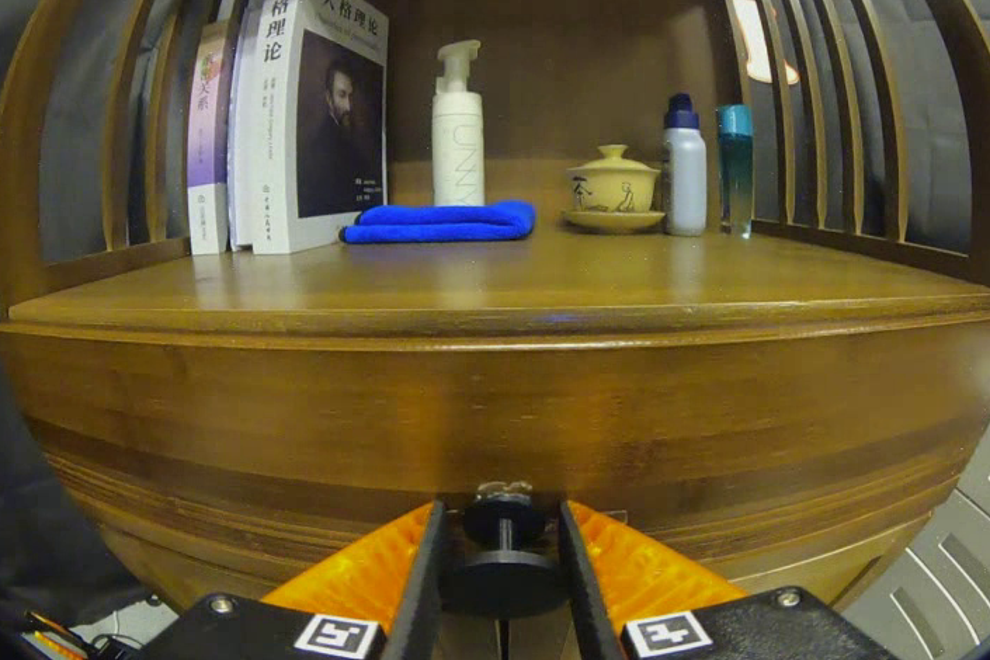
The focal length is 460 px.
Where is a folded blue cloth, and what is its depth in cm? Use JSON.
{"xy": [440, 222], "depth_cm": 33.5}
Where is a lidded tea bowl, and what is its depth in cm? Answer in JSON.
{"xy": [614, 186], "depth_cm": 34.8}
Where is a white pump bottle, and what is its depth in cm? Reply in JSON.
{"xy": [458, 127], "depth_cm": 35.7}
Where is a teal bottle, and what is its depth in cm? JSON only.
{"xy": [735, 162], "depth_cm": 37.1}
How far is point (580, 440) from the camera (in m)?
0.129
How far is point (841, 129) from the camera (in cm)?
25.6
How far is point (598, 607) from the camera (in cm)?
7.3
